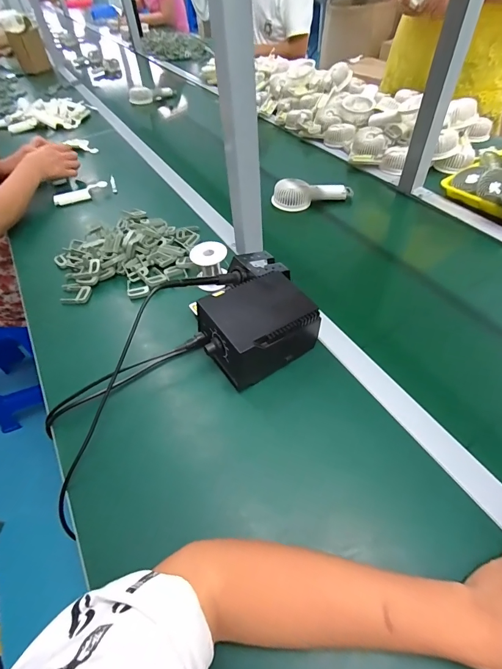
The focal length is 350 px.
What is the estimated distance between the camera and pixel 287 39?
62.11 inches

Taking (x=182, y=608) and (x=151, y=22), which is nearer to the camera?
(x=182, y=608)

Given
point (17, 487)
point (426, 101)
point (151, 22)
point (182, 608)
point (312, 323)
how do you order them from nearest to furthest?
point (182, 608) < point (312, 323) < point (426, 101) < point (17, 487) < point (151, 22)

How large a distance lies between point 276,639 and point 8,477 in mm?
1250

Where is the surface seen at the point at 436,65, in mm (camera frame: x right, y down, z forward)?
(338, -492, 637)

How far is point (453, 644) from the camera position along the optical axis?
291 mm

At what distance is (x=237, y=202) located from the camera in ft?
1.960

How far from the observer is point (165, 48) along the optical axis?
1.760m

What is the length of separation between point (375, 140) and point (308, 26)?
42.25 inches

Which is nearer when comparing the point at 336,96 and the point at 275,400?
the point at 275,400

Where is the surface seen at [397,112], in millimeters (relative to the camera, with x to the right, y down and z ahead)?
(370, -563, 883)

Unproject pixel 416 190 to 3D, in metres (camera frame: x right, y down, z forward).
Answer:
(0.377, -0.328, 0.796)

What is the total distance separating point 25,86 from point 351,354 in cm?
201.3

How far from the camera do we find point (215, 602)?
0.295 metres

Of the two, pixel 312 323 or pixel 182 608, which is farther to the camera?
pixel 312 323

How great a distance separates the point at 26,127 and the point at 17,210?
2.063 ft

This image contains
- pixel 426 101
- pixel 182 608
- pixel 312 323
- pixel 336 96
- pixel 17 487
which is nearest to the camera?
pixel 182 608

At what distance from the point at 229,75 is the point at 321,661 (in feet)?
2.172

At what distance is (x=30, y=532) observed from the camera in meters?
1.103

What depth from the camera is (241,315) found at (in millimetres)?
464

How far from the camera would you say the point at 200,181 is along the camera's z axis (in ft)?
7.054

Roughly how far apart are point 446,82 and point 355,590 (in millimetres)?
814

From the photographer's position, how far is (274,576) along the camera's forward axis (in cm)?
30.9
